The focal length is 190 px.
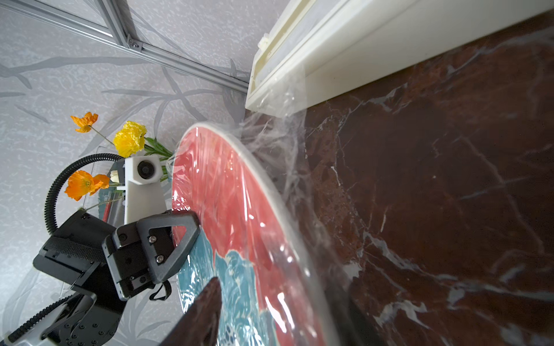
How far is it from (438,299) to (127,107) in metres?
0.77

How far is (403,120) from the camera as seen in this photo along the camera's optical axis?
0.16 m

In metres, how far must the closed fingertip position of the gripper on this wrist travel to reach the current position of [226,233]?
0.06

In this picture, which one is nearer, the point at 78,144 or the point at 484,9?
the point at 484,9

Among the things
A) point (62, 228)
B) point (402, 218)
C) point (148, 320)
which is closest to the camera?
point (402, 218)

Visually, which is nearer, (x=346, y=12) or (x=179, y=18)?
(x=346, y=12)

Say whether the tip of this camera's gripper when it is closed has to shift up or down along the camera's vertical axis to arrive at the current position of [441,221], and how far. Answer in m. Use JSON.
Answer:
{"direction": "up", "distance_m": 0.022}

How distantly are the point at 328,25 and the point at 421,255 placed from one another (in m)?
0.16

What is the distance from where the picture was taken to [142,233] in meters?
0.21

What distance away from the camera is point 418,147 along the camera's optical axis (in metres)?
0.14

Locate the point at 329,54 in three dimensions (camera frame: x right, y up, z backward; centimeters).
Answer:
(4.8, 9.1, -15.9)

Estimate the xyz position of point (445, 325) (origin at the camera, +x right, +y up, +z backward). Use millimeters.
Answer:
(103, -83, -114)

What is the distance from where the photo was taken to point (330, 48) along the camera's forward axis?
0.15 m

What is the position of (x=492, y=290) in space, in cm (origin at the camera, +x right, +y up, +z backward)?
(11.5, -5.6, -10.0)

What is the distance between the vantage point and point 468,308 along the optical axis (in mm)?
107

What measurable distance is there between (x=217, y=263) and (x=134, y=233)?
0.11 m

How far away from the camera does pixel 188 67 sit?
2.105 ft

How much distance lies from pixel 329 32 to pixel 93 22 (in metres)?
0.73

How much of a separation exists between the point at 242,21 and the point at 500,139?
50.8cm

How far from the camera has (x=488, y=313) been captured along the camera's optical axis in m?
0.10

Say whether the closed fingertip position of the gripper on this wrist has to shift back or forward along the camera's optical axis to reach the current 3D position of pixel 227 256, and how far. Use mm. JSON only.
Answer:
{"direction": "forward", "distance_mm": 48}

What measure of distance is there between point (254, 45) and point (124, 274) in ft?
1.78

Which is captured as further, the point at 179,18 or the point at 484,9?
the point at 179,18

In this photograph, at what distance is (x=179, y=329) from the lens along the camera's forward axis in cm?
6.4

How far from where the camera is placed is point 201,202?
0.18m

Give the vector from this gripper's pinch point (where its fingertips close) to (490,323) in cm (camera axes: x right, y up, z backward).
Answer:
(11.1, -2.0, -0.4)

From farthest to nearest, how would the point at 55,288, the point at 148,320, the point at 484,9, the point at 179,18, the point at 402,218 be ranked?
the point at 148,320 > the point at 55,288 > the point at 179,18 > the point at 402,218 > the point at 484,9
